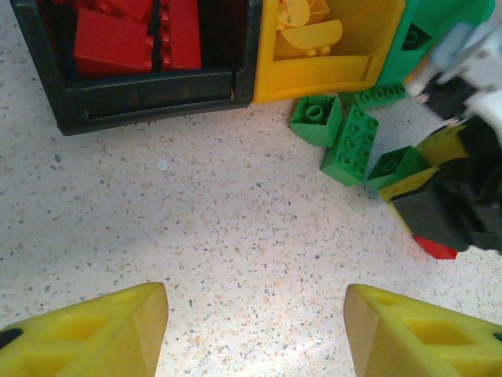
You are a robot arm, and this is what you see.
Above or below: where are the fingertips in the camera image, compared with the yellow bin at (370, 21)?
below
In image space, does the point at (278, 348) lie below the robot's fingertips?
yes
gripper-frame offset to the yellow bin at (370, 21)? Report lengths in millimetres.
right 90 millimeters / up 81 millimeters / forward 210 millimeters
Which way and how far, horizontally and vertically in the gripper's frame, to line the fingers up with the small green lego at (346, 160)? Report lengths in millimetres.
right 73 millimeters / down 20 millimeters
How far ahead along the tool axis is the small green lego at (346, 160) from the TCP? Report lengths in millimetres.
166 millimeters
